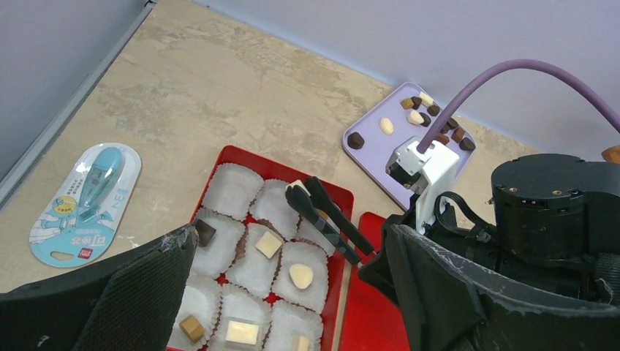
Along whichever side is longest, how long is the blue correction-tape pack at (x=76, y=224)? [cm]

16.5 cm

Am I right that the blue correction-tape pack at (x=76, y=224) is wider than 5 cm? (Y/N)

Y

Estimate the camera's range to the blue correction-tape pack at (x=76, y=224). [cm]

36.2 cm

